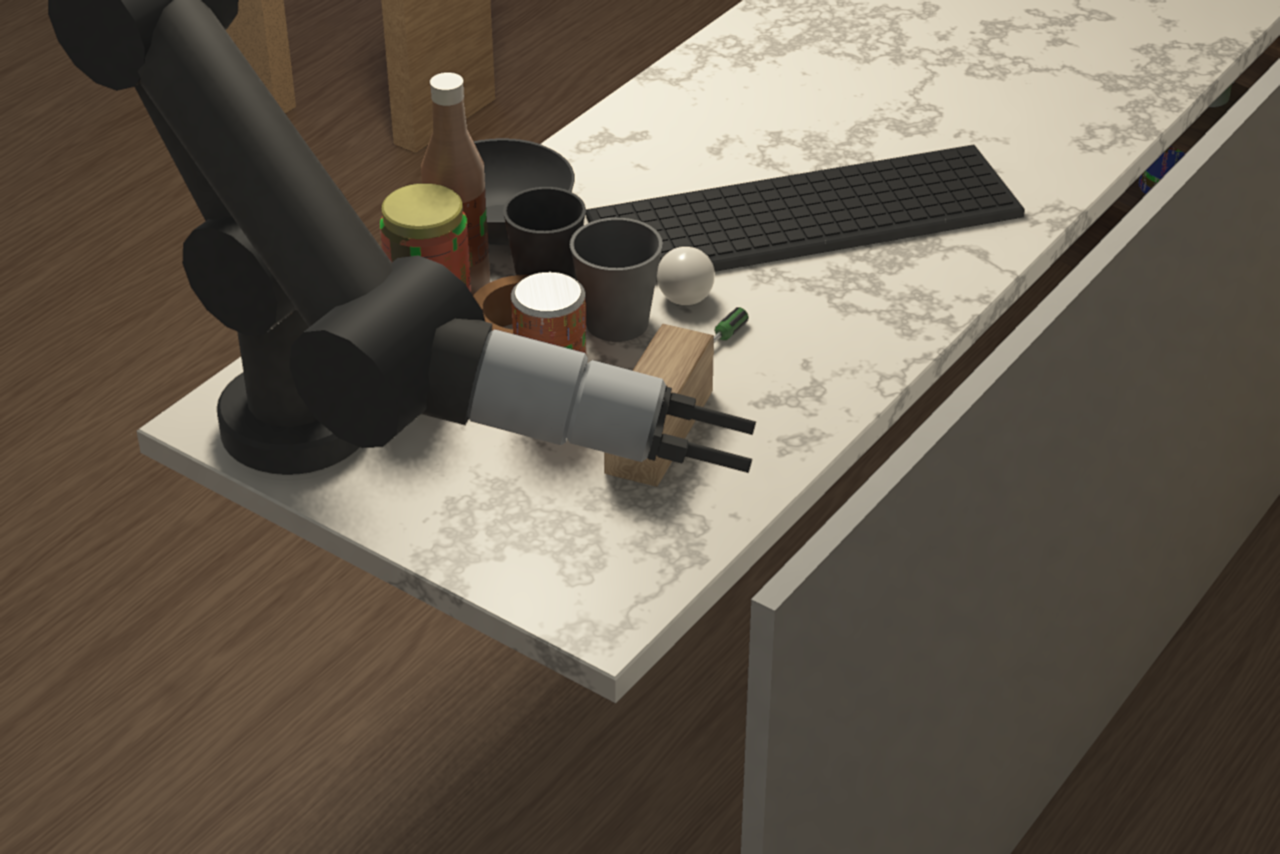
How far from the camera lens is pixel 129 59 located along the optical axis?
1.749 metres

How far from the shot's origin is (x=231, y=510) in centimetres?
284.3

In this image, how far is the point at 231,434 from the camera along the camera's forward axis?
194.3cm

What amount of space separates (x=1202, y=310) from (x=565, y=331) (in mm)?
691

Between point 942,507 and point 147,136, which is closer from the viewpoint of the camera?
point 942,507

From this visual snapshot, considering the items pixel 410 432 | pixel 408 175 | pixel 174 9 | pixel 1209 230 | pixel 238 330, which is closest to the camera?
pixel 174 9

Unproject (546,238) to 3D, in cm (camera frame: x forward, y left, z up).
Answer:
(207.9, 8.9, 17.9)

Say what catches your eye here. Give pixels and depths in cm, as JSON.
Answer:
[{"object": "keyboard", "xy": [827, 208], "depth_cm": 225.0}]

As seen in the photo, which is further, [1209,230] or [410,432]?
[1209,230]

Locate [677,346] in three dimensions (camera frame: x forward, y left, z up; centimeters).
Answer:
(198.3, -3.4, 7.3)

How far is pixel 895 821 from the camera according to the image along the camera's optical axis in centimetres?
200.5

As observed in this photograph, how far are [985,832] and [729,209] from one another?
0.700 meters

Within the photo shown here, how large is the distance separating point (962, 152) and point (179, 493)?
115.4cm

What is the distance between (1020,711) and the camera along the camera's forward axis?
2.217 meters

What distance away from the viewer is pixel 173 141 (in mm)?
1802

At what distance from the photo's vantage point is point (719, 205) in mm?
2252

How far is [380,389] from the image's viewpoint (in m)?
1.612

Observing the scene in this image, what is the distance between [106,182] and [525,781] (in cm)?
143.3
